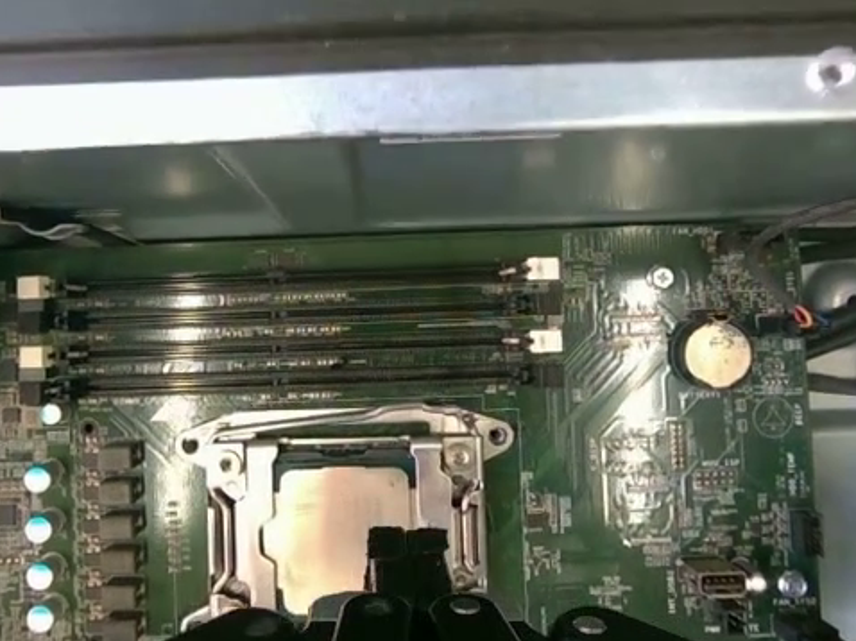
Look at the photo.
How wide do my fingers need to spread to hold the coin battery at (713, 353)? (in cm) I'd say 2.4 centimetres.
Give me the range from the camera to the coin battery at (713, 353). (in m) Around 0.211 metres.
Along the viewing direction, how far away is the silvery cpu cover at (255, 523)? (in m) I'd say 0.211 metres.
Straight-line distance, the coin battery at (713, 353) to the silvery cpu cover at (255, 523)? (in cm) About 14.6 centimetres, straight-line.
